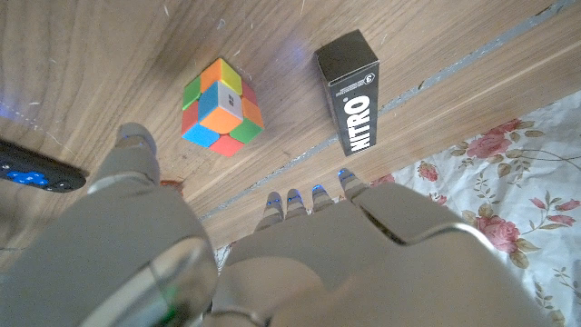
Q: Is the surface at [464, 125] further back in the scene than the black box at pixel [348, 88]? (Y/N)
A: Y
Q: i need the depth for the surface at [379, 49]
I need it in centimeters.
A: approximately 19.9 cm
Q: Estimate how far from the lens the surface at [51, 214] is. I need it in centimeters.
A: approximately 33.2 cm
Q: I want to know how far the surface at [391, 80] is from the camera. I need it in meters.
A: approximately 0.237 m
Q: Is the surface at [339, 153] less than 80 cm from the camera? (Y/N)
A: Y
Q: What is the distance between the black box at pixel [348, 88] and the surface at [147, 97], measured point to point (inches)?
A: approximately 7.2 in
